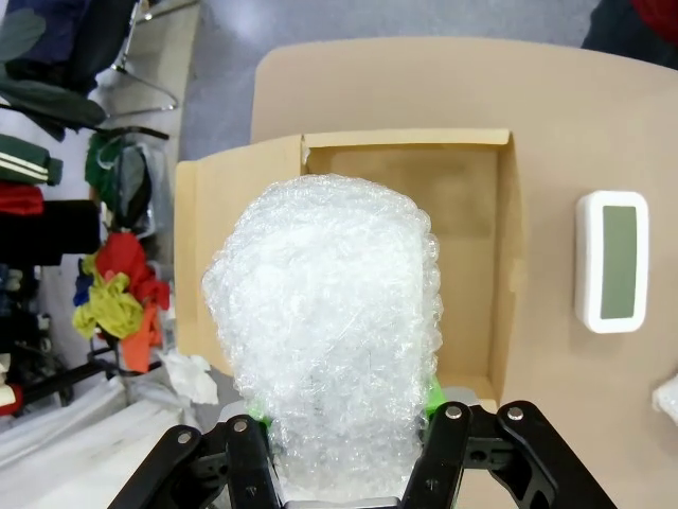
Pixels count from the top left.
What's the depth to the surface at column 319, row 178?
5 in
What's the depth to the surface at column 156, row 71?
59 in
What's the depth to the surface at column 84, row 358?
68 in
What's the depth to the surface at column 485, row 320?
15 in
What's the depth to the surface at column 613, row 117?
13 in
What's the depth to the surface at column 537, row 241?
14 in
